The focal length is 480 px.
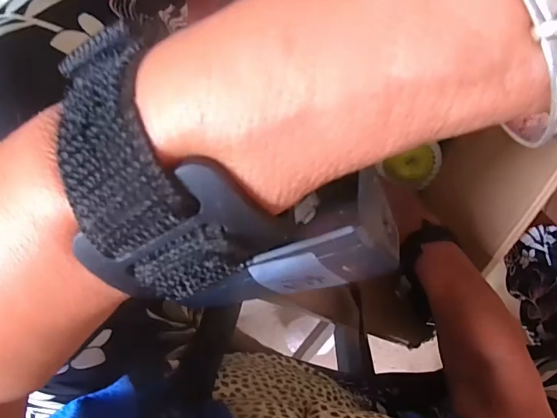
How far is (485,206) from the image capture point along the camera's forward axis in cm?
47.2

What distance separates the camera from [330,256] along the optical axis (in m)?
0.122

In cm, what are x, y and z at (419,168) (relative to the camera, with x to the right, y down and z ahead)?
(17.7, -5.1, 58.4)

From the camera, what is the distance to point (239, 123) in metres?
0.071

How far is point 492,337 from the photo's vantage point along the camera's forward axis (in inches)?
12.27

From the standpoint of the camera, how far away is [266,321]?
30.68 inches

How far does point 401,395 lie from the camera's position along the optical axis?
1.245 ft

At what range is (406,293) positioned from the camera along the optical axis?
0.483 meters

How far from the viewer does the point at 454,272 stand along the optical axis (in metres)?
0.377

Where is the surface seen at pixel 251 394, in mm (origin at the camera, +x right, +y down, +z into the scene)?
(-19, 124, 303)

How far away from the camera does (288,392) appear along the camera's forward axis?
314 mm
